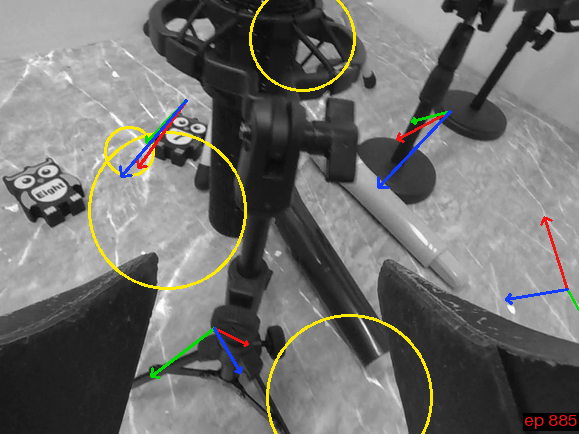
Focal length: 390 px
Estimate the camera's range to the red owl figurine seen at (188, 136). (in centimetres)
approx. 45.2 centimetres

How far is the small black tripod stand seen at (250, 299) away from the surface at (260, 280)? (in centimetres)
approx. 1.0 centimetres

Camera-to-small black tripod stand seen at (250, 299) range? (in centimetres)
approx. 17.7 centimetres

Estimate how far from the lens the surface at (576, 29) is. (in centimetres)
approx. 49.8 centimetres

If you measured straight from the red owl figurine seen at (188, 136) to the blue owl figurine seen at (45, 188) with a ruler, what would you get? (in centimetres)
approx. 15.9 centimetres

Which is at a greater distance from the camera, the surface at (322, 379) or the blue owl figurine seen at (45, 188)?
the blue owl figurine seen at (45, 188)

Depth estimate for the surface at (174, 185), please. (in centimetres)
approx. 42.4 centimetres

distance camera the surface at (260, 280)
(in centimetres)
approx. 18.0 centimetres

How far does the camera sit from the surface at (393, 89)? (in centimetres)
approx. 64.7 centimetres

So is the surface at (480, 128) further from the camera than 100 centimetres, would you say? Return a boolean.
false

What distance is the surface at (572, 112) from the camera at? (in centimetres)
approx. 67.2 centimetres

